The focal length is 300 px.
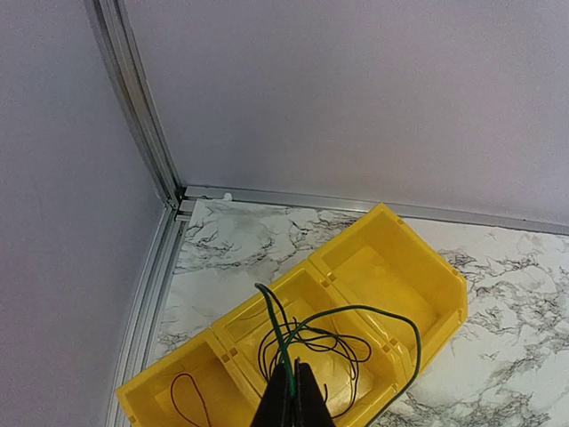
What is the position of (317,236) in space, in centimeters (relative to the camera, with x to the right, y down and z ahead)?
(3.9, 2.3, 41.6)

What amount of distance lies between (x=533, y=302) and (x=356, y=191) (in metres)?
0.344

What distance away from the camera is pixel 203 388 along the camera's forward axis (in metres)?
0.293

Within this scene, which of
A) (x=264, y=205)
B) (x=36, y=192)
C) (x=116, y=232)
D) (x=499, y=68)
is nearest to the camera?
(x=36, y=192)

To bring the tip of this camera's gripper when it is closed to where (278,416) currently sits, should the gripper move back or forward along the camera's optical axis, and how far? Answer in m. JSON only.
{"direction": "back", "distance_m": 0.031}

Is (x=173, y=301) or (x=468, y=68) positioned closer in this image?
(x=468, y=68)

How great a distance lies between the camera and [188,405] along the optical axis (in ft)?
0.920

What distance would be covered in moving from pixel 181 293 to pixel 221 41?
305 mm

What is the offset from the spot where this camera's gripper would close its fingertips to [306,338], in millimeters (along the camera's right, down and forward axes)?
(18, 85, 238)

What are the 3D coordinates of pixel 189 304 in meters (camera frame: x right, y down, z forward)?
(-0.127, 0.108, 0.356)

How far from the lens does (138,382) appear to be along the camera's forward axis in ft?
0.752

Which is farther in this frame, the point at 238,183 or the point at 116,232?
the point at 238,183

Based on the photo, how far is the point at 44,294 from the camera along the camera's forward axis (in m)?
0.215

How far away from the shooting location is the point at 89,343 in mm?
282

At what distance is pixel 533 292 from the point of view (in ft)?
1.183

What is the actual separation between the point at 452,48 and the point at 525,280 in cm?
37.0

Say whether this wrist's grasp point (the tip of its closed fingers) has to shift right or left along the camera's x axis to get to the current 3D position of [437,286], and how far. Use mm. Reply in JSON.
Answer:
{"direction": "right", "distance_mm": 177}

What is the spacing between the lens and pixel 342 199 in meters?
0.457

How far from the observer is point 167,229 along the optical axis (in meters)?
0.448

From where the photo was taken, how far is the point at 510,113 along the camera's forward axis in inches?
11.32

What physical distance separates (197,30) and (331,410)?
17.11 inches

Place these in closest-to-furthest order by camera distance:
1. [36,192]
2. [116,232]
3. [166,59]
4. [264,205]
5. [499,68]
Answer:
[36,192] → [499,68] → [166,59] → [116,232] → [264,205]

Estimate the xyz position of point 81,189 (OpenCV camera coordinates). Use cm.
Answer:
(-22.6, -3.3, 27.1)

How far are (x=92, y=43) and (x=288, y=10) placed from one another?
0.212 m

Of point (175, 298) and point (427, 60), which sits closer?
point (427, 60)

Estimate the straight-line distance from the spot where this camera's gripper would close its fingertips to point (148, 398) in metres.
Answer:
0.257

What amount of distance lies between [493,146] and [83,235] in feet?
1.715
